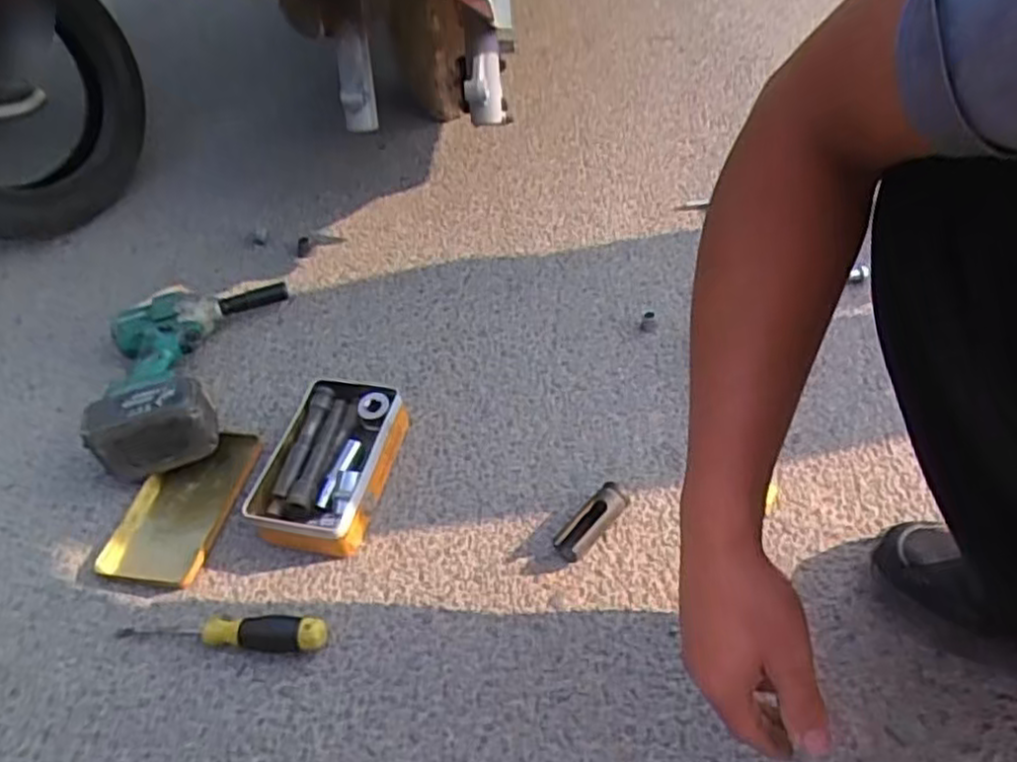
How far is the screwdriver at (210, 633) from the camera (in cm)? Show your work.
Edges: (115, 635), (329, 633)
Real size across the view ≈ 18.3 cm
Apparent size = √((329 - 115)² + (635 - 633)²) = 214 px
Focal length ≈ 730 px
Distance from the camera = focal length × real size / apparent size = 730 × 18.3 / 214 = 62.4 cm
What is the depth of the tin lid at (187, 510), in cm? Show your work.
Edges: (232, 432), (136, 582)
Real size across the view ≈ 17.7 cm
Apparent size = √((232 - 136)² + (582 - 432)²) = 178 px
Distance from the camera = focal length × real size / apparent size = 730 × 17.7 / 178 = 72.6 cm
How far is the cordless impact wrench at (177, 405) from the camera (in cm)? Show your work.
Edges: (283, 281), (112, 476)
Real size across the view ≈ 28.9 cm
Apparent size = √((283 - 112)² + (476 - 281)²) = 259 px
Distance from the camera = focal length × real size / apparent size = 730 × 28.9 / 259 = 81.5 cm
